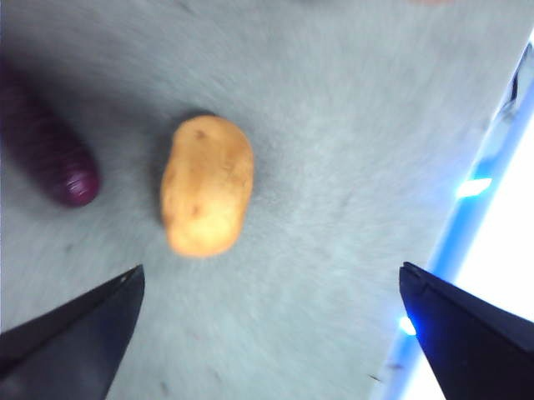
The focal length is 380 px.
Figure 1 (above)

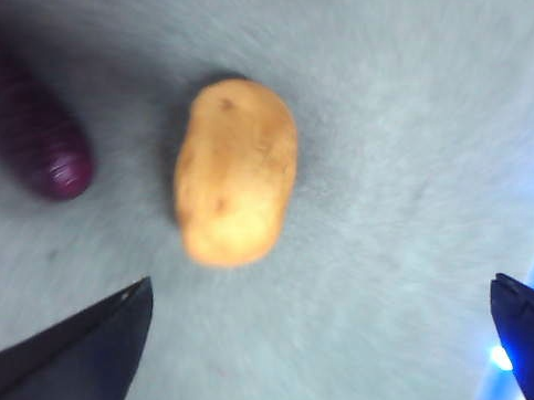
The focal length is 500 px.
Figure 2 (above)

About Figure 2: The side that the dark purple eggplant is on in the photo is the left.
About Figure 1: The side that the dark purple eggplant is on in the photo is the left.
